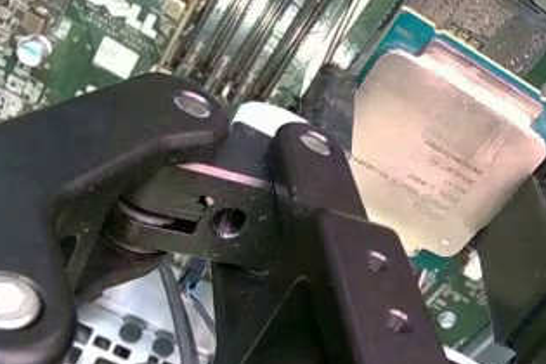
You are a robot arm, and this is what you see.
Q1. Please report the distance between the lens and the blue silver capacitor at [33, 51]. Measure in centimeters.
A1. 23.3

